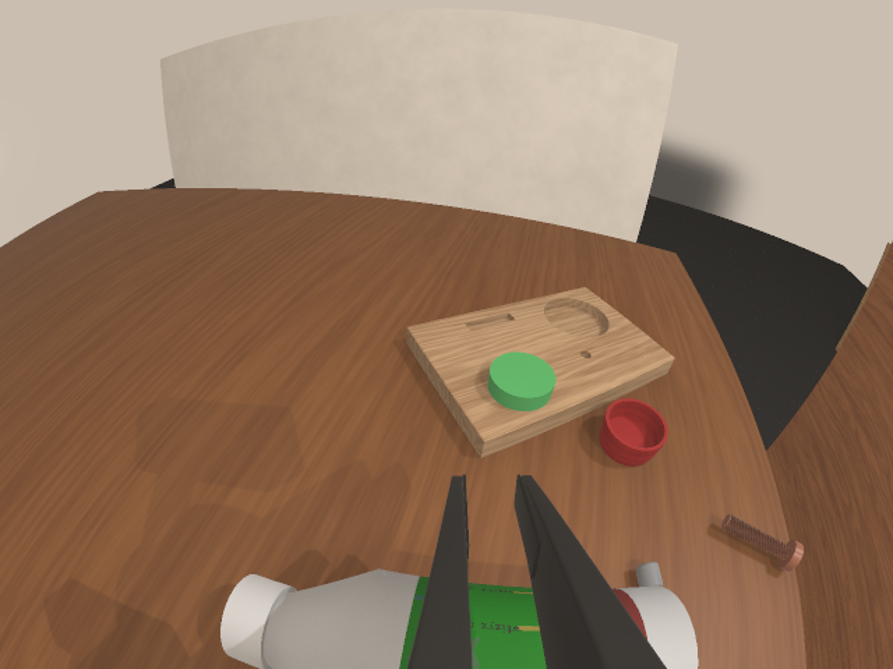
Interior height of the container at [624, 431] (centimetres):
1.2 centimetres
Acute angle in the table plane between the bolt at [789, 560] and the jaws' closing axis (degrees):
38 degrees
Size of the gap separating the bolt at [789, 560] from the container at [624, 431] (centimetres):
5.0 centimetres
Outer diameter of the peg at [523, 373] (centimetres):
3.4 centimetres
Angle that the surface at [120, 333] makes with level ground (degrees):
0 degrees
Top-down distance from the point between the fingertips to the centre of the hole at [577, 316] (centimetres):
18.4 centimetres
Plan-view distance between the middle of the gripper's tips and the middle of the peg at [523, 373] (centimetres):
9.9 centimetres
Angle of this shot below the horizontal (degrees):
37 degrees
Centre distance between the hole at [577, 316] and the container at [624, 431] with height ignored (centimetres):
9.8 centimetres
